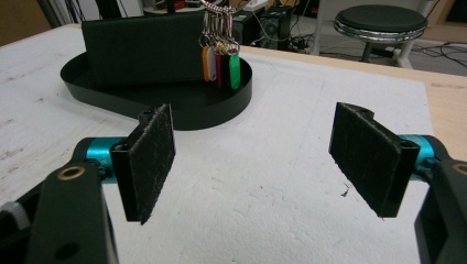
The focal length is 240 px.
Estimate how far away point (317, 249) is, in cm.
16.9
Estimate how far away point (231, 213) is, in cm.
19.3
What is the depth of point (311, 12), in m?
2.465
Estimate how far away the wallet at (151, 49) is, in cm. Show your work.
Real span ≈ 16.2 cm
Opposite edges: (87, 55), (199, 45)
Apparent span = sqrt((199 - 87)^2 + (55 - 45)^2) = 112 px
Depth = focal length * real span / apparent span = 240 * 16.2 / 112 = 34.7 cm
